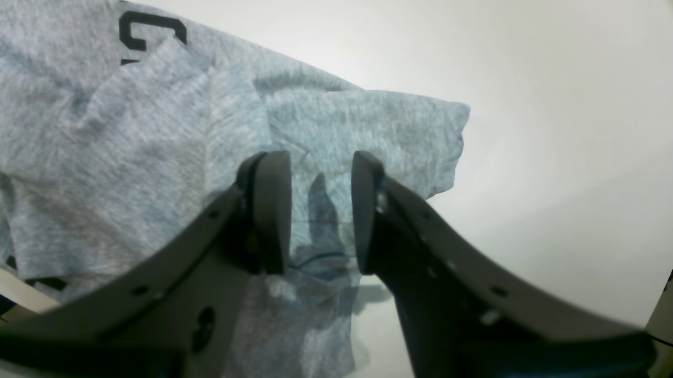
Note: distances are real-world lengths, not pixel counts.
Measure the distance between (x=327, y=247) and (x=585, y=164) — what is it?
21.0cm

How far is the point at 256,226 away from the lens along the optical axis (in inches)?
3.41

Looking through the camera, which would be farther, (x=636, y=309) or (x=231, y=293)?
(x=636, y=309)

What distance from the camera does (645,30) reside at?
21.0cm

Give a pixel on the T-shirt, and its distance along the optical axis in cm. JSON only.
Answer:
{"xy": [157, 157], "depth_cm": 14.8}

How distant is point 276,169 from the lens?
92 mm

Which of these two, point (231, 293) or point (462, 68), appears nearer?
point (231, 293)

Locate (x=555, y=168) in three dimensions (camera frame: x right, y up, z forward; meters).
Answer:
(0.167, 0.016, 0.216)

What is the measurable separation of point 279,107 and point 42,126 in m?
0.113

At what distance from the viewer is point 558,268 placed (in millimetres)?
232

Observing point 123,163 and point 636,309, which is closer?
point 123,163

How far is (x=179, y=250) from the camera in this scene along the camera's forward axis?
67 mm

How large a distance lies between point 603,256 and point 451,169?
173 mm

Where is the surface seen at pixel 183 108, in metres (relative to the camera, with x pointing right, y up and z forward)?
(-0.078, 0.042, 0.148)

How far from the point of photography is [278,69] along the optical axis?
16.2 centimetres

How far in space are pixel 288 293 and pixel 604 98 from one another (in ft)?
0.876

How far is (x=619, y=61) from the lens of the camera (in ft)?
0.691

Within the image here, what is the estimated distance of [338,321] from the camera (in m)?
0.201
